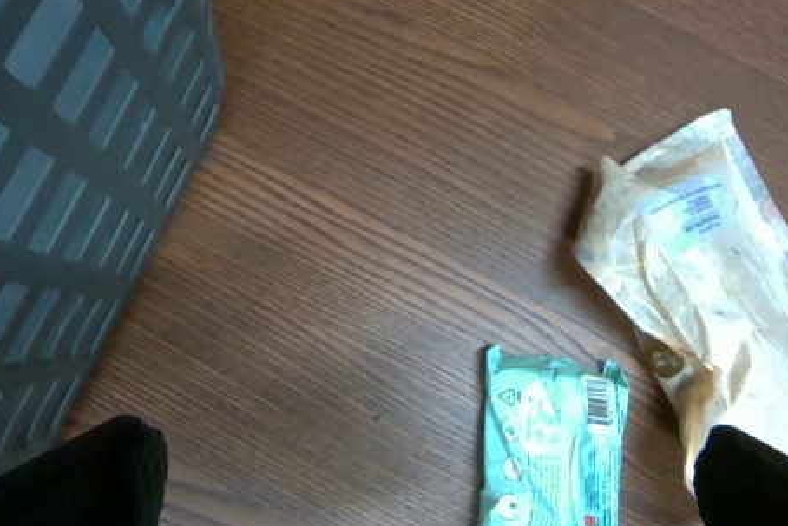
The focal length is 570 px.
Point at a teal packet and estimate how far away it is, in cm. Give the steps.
Location: (554, 417)
Edge pixels: (485, 453), (622, 460)
Span in pixels = √((622 − 485)² + (460 − 453)²) = 137 px
Real span ≈ 7.1 cm
Depth = focal length × real span / span in pixels = 570 × 7.1 / 137 = 29.5 cm
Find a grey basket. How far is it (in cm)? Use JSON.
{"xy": [45, 78], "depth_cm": 14.2}
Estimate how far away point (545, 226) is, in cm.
33.7
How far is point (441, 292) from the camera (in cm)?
32.3
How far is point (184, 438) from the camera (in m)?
0.294
